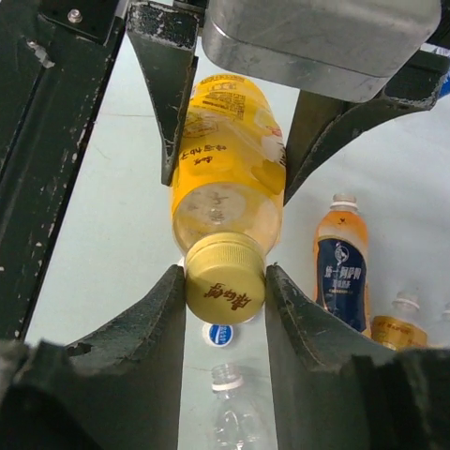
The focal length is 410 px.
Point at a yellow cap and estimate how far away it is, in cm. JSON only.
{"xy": [225, 262], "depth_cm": 13.7}
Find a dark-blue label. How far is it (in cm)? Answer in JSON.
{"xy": [341, 262], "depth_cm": 44.2}
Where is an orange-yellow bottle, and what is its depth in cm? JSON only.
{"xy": [341, 234], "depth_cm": 44.7}
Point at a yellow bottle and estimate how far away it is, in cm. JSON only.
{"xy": [228, 180], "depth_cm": 17.5}
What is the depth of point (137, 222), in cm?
42.4
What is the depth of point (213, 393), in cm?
42.1
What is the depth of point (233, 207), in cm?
17.2
